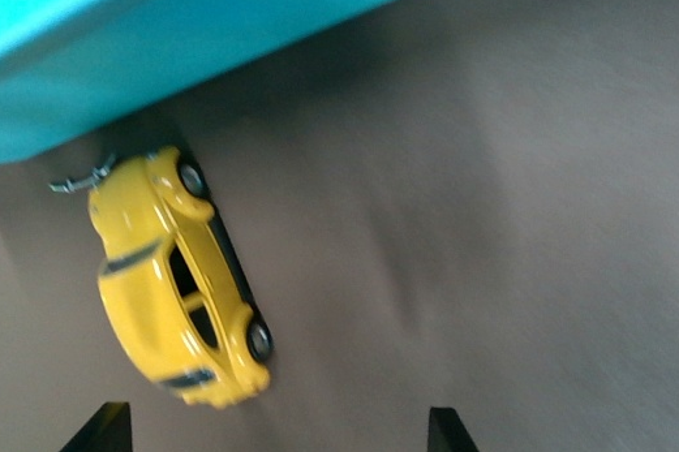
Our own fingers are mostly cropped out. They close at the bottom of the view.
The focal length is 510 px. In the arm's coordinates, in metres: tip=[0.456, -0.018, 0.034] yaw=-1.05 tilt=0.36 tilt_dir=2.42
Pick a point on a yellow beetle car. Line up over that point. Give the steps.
Yellow beetle car: pixel (179, 278)
Spot straight below the gripper: (323, 377)
Error right in the image ≈ -0.048 m
Error up in the image ≈ 0.046 m
Image right, in the arm's axes = (cos(yaw), sin(yaw)) = (cos(-1.05), sin(-1.05)) = (0.498, -0.867)
Image up, in the arm's axes = (-sin(yaw), cos(yaw)) = (0.867, 0.498)
Move = error right × image right + error up × image up = -0.048 × (0.498, -0.867) + 0.046 × (0.867, 0.498) = (0.016, 0.065) m
New position = tip + move = (0.456, -0.018) + (0.016, 0.065) = (0.472, 0.047) m
Distance to move = √(0.016² + 0.065²) = 0.067 m
Lined up before the move (within 0.02 m)? 0.067 ≥ 0.02, so no
